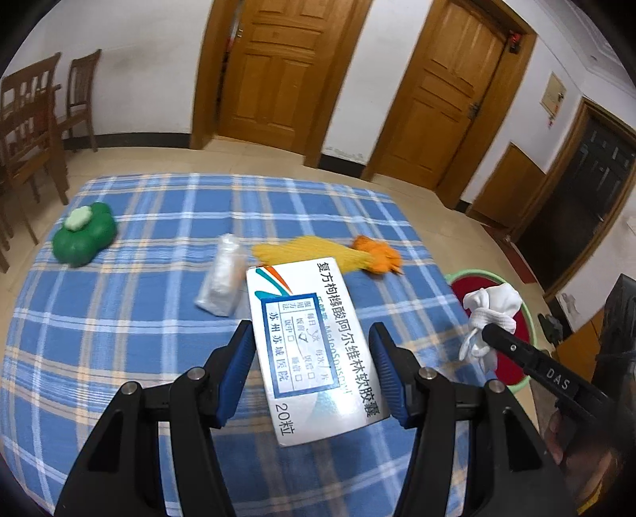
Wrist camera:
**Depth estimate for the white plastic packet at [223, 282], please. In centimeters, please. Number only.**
18.6

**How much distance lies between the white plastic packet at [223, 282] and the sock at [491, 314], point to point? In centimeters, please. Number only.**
23.4

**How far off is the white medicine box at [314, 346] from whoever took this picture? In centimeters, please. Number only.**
10.3

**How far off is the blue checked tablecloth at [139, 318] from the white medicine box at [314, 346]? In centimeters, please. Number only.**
16.7

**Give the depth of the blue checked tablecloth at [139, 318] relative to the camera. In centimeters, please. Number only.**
16.9

